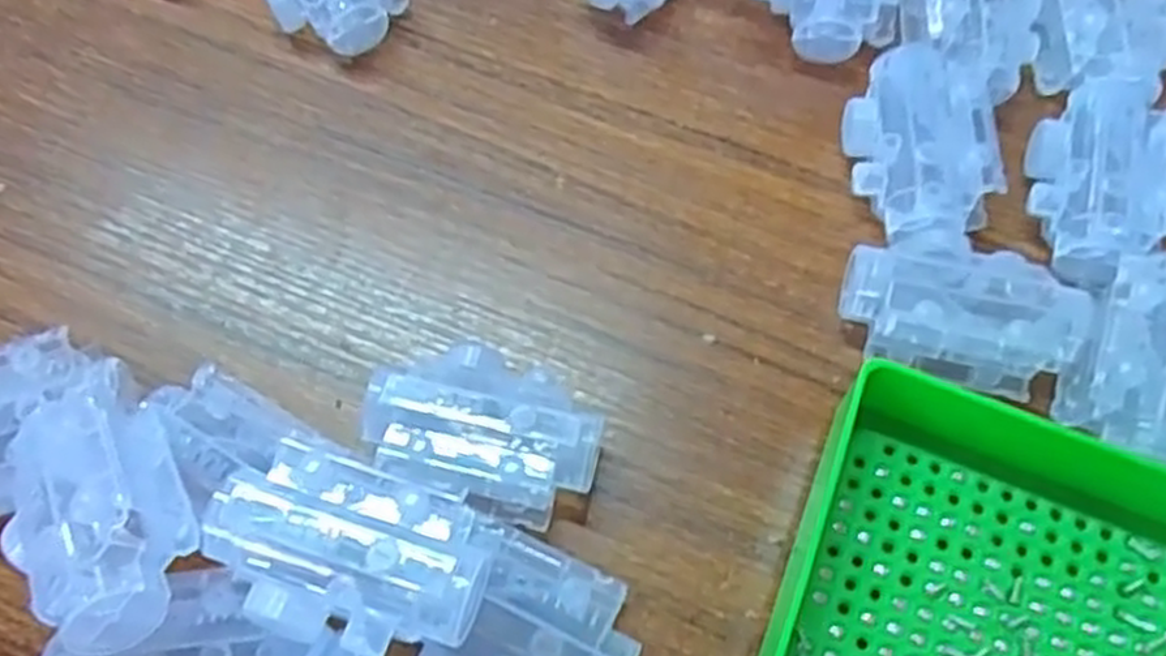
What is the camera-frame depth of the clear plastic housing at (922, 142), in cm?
32.3
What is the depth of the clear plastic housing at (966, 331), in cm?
29.8
